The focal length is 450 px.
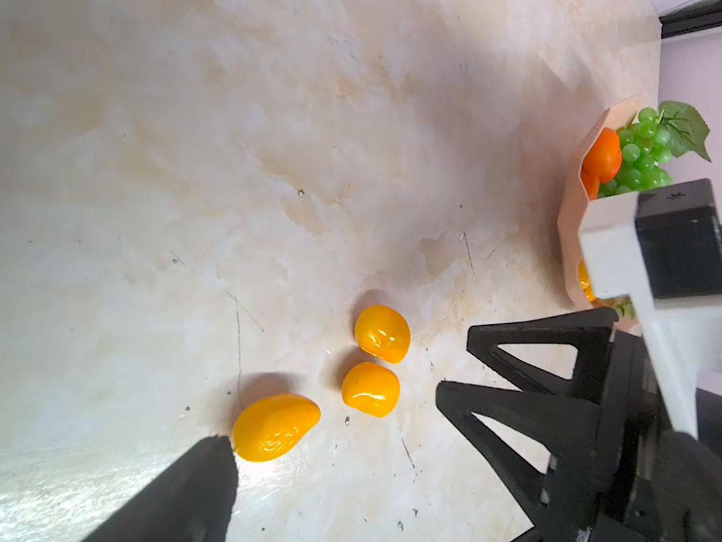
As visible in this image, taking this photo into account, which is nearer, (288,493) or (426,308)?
(288,493)

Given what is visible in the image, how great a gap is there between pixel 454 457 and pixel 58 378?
0.255 meters

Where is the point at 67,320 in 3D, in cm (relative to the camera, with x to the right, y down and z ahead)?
(-10.0, 1.4, 18.1)

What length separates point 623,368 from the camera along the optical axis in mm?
185

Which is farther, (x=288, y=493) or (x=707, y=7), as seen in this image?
(x=707, y=7)

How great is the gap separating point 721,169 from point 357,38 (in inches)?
29.77

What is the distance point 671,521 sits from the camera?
0.282 feet

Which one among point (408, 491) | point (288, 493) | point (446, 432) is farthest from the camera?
point (446, 432)

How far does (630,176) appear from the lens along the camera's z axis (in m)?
0.423

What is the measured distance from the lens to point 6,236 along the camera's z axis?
0.167 meters

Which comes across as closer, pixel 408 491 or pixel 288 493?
pixel 288 493

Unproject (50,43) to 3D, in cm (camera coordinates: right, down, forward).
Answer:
(-10.4, -7.4, 16.6)

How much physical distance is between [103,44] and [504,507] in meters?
0.411

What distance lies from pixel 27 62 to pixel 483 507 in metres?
0.384

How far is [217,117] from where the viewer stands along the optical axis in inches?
8.03

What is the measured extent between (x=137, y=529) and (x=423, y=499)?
0.273 meters

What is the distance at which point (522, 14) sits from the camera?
36.3 centimetres

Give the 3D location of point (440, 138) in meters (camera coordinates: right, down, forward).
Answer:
(0.058, -0.088, 0.303)

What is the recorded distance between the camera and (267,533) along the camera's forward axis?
0.800 ft

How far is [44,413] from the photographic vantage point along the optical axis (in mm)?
181

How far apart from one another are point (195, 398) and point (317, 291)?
0.232ft

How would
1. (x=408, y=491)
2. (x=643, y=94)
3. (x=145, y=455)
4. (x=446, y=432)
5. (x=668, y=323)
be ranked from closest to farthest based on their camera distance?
(x=668, y=323) < (x=145, y=455) < (x=408, y=491) < (x=446, y=432) < (x=643, y=94)

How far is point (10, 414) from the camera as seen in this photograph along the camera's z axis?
0.175 m
